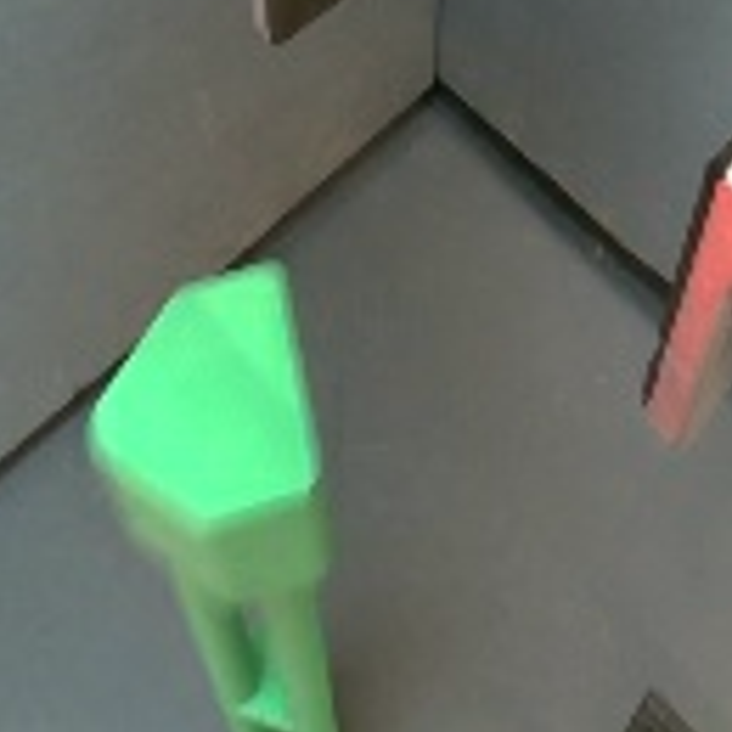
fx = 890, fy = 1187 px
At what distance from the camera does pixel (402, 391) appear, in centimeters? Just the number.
34.0

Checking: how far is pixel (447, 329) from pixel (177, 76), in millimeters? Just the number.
130

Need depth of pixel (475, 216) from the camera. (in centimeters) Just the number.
37.8

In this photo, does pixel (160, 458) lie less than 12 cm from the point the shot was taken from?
nope

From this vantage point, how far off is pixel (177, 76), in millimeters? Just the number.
349

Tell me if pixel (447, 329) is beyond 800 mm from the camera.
nope

